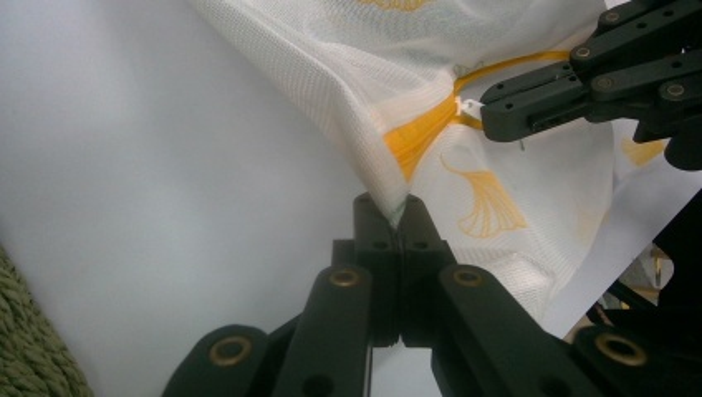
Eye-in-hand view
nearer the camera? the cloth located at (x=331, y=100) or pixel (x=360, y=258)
pixel (x=360, y=258)
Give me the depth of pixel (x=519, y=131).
16.4 centimeters
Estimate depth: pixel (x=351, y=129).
11.0 centimeters
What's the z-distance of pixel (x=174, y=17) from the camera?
15.3 centimeters
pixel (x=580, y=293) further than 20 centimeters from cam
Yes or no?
yes
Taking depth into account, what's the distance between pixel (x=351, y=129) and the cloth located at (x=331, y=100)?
1.3 centimeters
